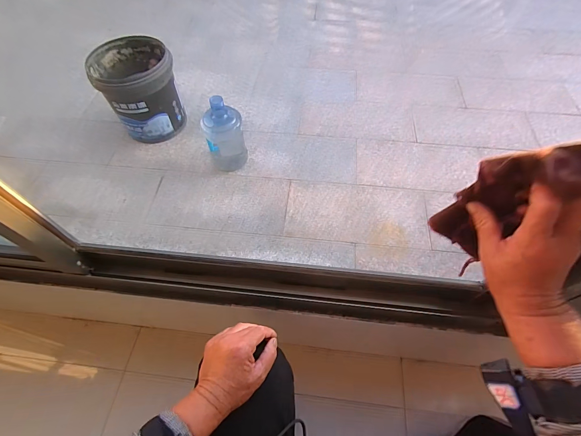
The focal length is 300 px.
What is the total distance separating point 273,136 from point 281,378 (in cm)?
122.7

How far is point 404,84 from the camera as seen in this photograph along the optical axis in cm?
175.1

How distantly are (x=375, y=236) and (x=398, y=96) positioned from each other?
91.7 centimetres

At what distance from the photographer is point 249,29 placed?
2092 millimetres

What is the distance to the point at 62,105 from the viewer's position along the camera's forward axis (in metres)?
1.62

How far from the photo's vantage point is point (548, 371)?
0.941 ft

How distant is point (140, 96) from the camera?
4.278ft

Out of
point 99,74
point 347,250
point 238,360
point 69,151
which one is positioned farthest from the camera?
point 69,151

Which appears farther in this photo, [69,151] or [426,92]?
[426,92]

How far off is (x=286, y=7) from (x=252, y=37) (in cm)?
38.6

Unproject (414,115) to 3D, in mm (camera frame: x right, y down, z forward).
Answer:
(665, -553, 1627)

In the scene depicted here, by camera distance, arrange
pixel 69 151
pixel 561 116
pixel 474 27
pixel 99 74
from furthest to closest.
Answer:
pixel 474 27
pixel 561 116
pixel 69 151
pixel 99 74

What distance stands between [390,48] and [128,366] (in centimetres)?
215.5

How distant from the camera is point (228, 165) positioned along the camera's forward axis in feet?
4.69

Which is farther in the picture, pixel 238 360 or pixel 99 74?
pixel 99 74

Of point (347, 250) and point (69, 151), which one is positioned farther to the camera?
point (69, 151)

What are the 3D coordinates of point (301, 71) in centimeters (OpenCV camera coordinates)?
(7.0, -90.6, 186.9)

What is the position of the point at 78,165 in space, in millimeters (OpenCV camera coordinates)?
(-1010, -248, 1439)

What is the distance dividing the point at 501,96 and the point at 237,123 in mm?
1474

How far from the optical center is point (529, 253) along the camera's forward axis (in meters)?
0.29

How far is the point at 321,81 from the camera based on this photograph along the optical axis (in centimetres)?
179.2

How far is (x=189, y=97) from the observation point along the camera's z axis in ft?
5.54

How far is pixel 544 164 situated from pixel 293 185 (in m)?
1.15
